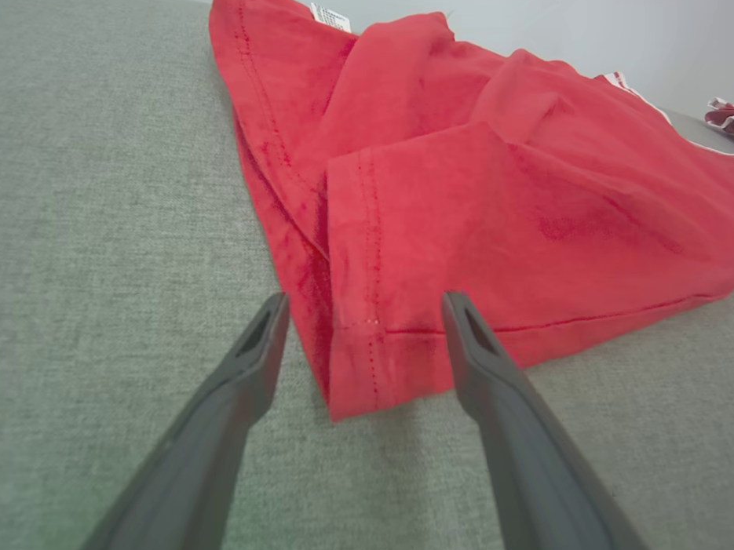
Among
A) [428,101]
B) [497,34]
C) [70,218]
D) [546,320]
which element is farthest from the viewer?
[497,34]

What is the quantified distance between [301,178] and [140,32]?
166 millimetres

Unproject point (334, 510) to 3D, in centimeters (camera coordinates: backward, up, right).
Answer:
(-10.1, -6.5, -0.9)

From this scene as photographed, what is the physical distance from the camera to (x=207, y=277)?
0.127 meters

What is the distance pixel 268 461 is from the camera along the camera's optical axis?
102 millimetres

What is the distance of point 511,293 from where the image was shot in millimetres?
159

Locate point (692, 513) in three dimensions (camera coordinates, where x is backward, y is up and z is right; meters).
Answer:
(-0.131, -0.088, 0.121)

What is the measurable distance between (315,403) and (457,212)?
3.55 inches

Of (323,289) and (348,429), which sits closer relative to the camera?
(348,429)

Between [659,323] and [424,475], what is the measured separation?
144 millimetres

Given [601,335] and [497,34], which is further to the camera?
[497,34]

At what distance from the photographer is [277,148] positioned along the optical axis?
0.165 meters

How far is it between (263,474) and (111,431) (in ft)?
0.137

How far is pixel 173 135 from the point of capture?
165mm

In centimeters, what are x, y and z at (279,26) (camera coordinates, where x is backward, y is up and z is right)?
(-20.4, 13.3, -4.6)

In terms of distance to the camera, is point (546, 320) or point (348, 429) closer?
point (348, 429)

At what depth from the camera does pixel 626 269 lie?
0.189m

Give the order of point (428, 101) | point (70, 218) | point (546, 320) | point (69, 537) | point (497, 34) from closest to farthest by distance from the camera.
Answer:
point (69, 537), point (70, 218), point (546, 320), point (428, 101), point (497, 34)

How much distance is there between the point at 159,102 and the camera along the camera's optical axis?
0.585 ft

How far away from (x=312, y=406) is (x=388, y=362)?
0.088 feet

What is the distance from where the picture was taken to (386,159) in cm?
15.1

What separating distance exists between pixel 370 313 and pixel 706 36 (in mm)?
840

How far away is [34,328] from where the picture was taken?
10.4 centimetres
